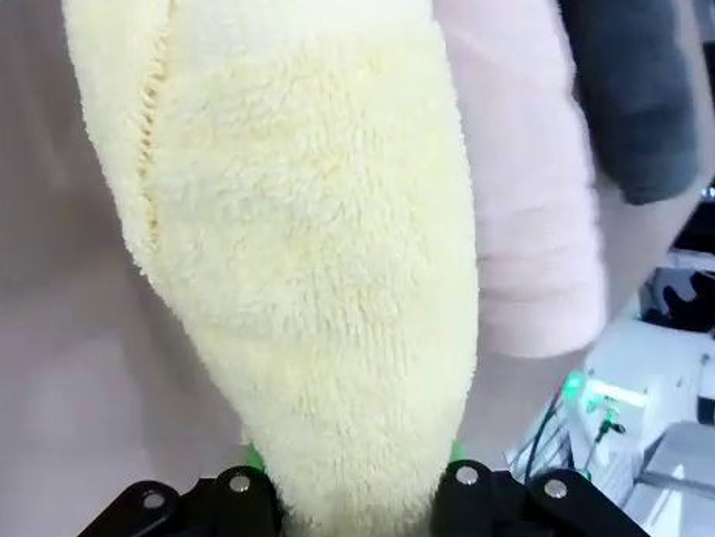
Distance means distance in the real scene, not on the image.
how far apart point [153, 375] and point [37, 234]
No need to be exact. Around 68 mm.
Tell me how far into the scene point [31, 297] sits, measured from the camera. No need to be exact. Somewhere near 170 mm.
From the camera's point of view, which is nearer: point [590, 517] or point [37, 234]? Point [590, 517] is the nearer one.
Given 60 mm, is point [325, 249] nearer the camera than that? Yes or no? No.
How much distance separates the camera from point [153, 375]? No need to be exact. About 201 mm from the camera.
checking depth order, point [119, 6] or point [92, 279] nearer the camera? Point [119, 6] sits closer.
